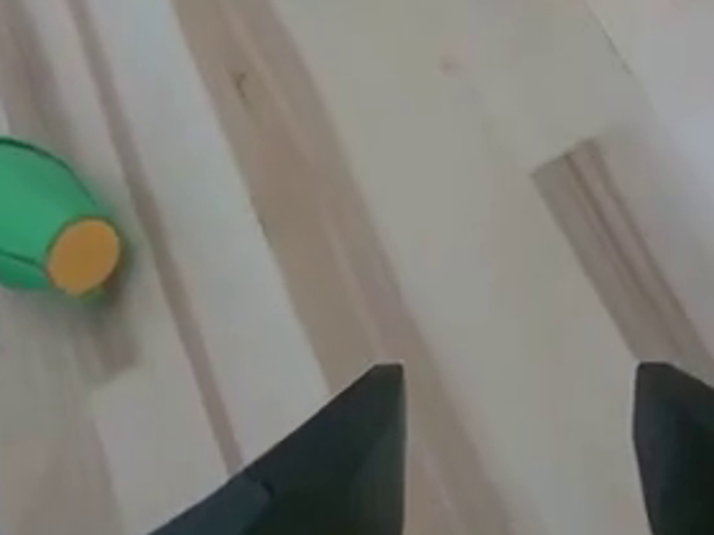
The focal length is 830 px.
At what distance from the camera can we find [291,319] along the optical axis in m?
0.286

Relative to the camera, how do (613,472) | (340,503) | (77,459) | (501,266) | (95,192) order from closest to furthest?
(340,503) → (613,472) → (501,266) → (77,459) → (95,192)

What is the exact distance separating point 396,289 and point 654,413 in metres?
0.180

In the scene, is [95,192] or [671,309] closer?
[671,309]

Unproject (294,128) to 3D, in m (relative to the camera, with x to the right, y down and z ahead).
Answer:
(-0.022, -0.050, 0.302)

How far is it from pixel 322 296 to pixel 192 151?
0.081 meters

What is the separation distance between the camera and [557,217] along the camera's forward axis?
0.836 feet

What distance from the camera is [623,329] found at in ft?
0.785

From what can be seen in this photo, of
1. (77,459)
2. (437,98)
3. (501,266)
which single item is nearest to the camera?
(501,266)

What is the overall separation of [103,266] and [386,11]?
0.134 m

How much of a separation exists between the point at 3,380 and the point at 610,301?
230 millimetres

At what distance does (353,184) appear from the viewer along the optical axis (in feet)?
0.942

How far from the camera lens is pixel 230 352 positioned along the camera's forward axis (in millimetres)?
294

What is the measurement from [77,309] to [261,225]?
8.1 centimetres

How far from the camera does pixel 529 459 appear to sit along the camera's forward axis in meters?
0.243

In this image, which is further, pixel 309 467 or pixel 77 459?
pixel 77 459

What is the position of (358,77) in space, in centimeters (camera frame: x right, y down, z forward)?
(0.1, -6.7, 29.6)

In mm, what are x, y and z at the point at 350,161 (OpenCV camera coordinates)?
(-1, -37, 289)

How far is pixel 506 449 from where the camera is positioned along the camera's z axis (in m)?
0.247

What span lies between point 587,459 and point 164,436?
0.480ft

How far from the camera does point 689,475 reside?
8.4 cm

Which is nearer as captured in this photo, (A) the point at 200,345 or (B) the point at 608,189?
(B) the point at 608,189

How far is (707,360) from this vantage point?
0.748 feet
